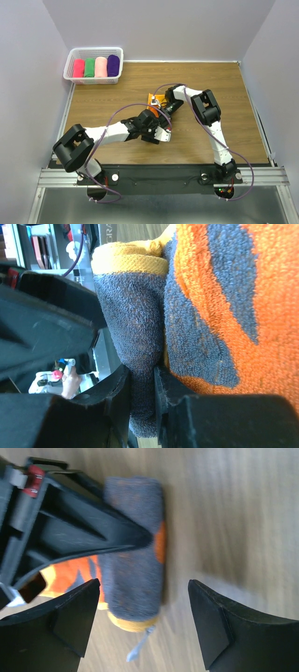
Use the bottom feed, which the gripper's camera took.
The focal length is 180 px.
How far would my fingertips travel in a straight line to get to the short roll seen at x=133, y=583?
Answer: 0.017 metres
